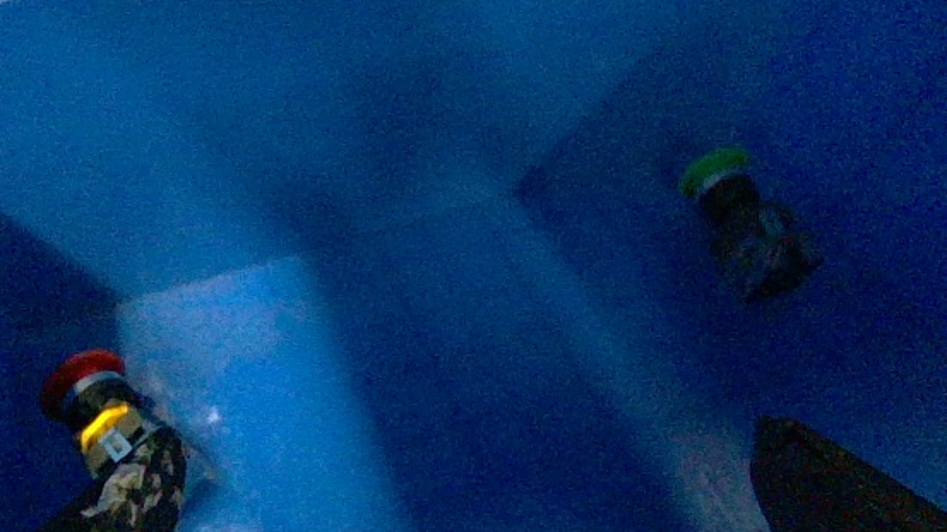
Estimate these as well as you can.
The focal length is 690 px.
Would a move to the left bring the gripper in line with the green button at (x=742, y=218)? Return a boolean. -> false
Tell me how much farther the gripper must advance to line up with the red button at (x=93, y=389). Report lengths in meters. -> 0.140 m
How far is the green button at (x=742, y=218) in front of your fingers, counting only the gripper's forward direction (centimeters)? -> 23.3 cm
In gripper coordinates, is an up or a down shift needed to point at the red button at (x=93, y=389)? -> down
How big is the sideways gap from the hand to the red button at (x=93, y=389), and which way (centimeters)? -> left by 13.5 cm
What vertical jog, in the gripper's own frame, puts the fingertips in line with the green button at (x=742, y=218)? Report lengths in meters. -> down by 0.070 m
